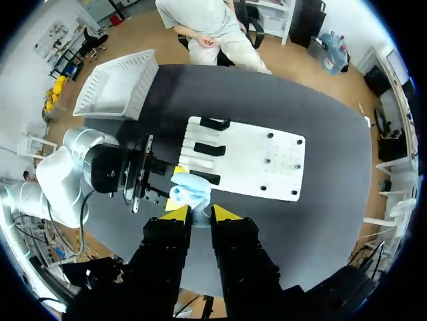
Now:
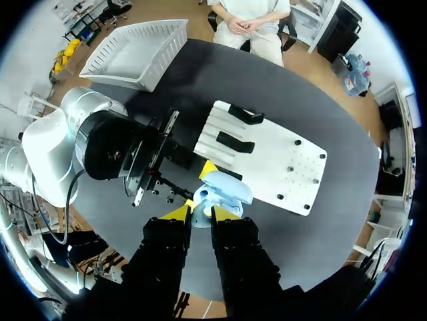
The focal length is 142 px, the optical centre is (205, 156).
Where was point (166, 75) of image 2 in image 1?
[146, 103]
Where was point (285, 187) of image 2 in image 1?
[267, 178]
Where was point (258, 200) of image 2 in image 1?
[241, 195]
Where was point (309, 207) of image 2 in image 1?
[296, 192]
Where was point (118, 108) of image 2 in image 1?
[110, 139]
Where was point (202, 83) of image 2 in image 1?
[176, 104]
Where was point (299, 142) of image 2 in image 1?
[271, 134]
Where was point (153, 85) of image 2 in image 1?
[137, 114]
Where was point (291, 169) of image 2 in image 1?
[268, 161]
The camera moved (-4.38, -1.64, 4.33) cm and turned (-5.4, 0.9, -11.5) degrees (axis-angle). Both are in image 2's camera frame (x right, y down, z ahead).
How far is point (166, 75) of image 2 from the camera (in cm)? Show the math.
Same point in image 1: (146, 103)
Lens distortion: too large to triangulate
Depth by eye ≈ 31.7 cm
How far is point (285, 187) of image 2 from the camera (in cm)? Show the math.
Same point in image 1: (267, 178)
Lens distortion: too large to triangulate
Depth by eye ≈ 25.4 cm
